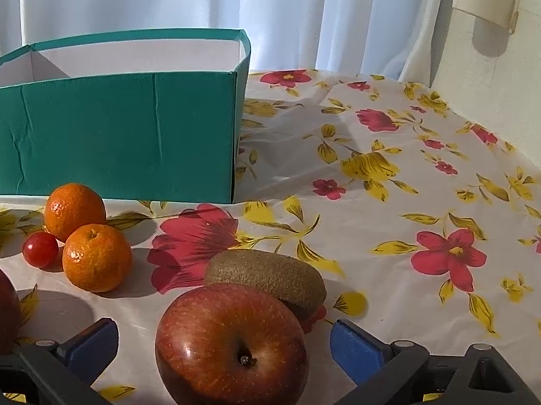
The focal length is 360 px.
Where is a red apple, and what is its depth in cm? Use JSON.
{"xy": [231, 355], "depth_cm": 13.4}
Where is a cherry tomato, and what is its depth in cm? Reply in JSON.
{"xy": [39, 249], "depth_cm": 22.2}
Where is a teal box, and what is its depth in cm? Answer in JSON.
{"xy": [130, 115], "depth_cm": 23.5}
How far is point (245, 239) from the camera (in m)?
0.256
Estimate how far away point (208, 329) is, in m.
0.137
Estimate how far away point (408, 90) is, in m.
0.566
